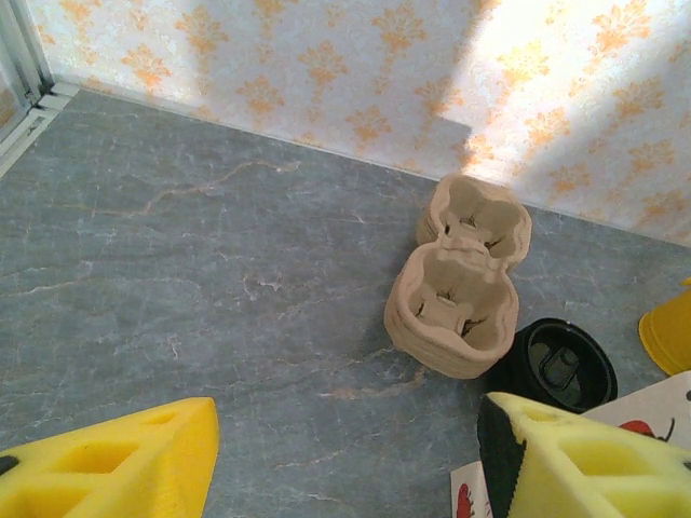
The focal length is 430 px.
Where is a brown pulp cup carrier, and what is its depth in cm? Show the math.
Position in the image: (459, 286)
Edges: (410, 255), (518, 298)
Span in the image = sqrt((518 - 410)^2 + (298 - 255)^2) = 116 px
Real span: about 10.3 cm
Distance = focal length * real span / span in the image = 430 * 10.3 / 116 = 38.2 cm
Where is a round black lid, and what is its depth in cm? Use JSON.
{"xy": [556, 365], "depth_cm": 38.1}
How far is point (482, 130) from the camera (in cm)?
53.6
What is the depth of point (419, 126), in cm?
54.4
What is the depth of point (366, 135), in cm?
56.3
